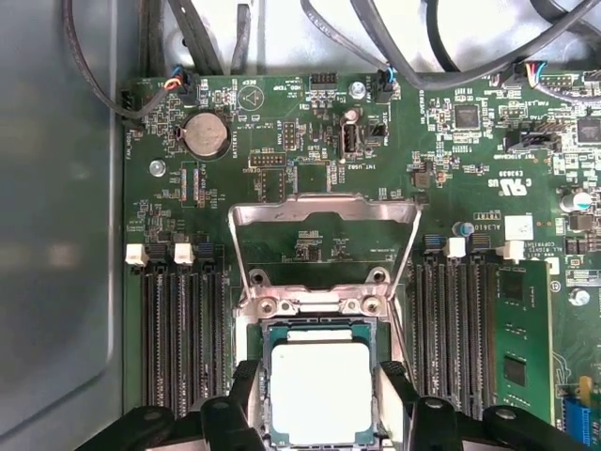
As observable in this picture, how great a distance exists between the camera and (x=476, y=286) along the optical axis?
0.166m

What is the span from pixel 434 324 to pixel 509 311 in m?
0.031

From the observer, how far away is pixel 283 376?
0.529ft

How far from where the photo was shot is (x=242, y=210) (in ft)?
0.561

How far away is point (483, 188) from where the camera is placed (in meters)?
0.174

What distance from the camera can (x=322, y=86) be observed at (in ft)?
0.574

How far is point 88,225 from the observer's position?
150 mm

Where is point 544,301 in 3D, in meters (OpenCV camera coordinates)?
(0.092, 0.027, 0.139)

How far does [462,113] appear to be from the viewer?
17.5cm

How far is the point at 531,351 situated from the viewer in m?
0.144

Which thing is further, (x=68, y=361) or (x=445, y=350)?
(x=445, y=350)

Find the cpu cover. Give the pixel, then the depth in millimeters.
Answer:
(324, 209), 173 millimeters

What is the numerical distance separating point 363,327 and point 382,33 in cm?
11.8

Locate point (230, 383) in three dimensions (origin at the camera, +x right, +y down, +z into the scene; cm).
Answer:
(-3.1, 7.0, 16.8)

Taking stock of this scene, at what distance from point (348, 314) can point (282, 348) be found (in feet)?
0.108

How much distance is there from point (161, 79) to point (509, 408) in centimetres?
18.9

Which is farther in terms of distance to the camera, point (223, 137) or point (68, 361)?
point (223, 137)

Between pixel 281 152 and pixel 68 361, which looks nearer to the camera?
pixel 68 361
